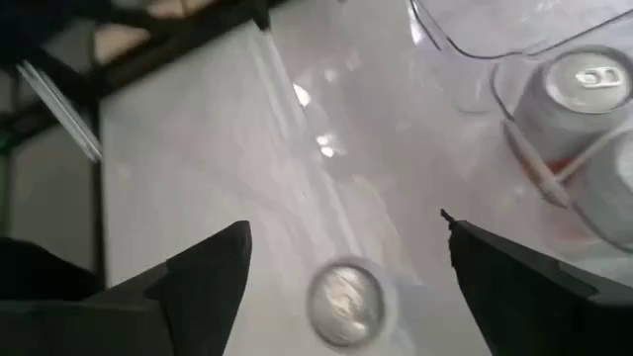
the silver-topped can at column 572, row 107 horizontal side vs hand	right
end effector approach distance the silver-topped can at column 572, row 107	12 centimeters
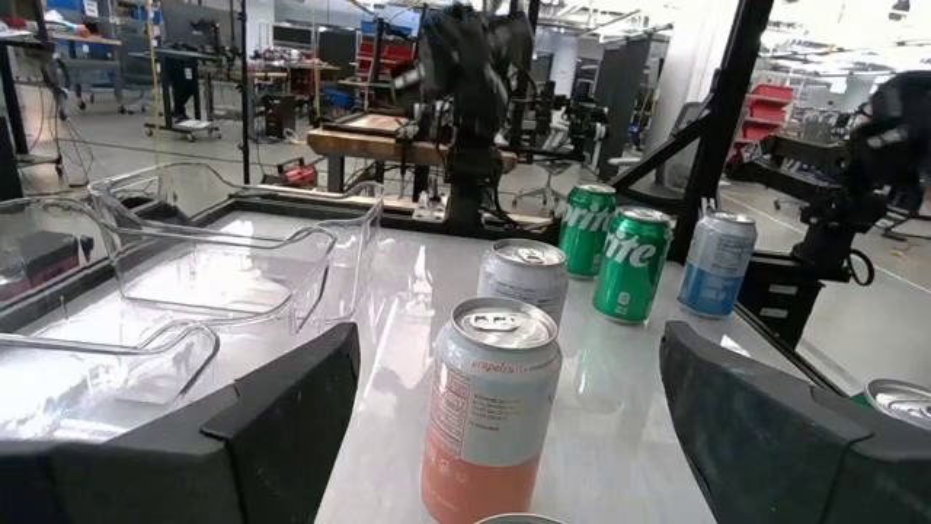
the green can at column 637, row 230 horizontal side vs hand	right
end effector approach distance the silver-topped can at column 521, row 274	20 centimeters
